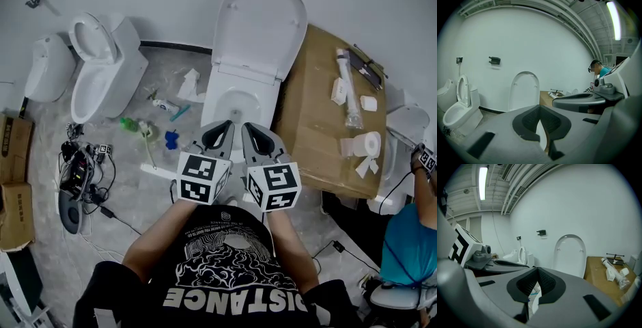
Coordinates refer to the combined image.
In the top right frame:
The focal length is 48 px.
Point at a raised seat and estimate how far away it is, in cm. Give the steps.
Location: (524, 91)
Edge pixels: (509, 90), (539, 92)
Span in the image = √((539 − 509)² + (92 − 90)²) = 30 px
Actual span ≈ 37.0 cm
Distance from the camera = focal length × actual span ÷ span in the image = 48 × 37.0 ÷ 30 = 59.2 cm
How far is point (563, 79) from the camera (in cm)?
109.5
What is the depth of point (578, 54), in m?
1.188
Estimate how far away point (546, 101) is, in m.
0.612
